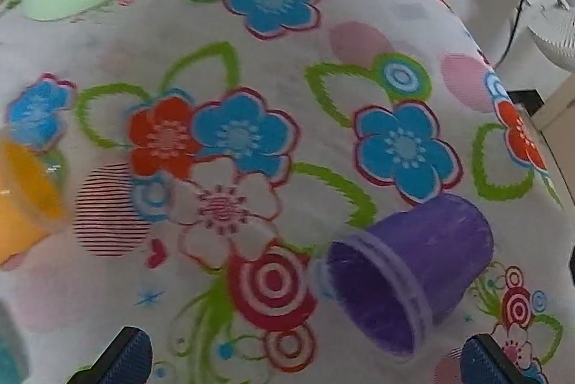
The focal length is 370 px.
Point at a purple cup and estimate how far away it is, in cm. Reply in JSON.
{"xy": [398, 276], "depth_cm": 14.4}
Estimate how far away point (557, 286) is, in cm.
22.9
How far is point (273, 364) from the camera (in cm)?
20.0
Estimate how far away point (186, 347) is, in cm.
19.8
